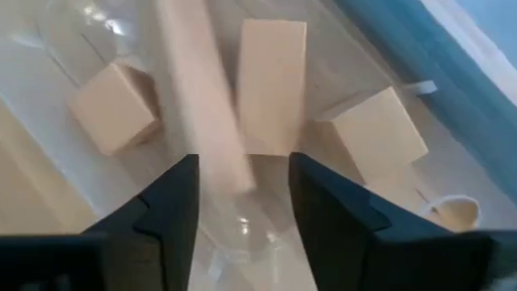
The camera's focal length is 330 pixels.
[INFO] claw alignment to the tan bar at (x=191, y=80): left: 0.9 inches; up: 0.7 inches
[INFO] the tan bar at (x=191, y=80) camera range: 5.8 inches
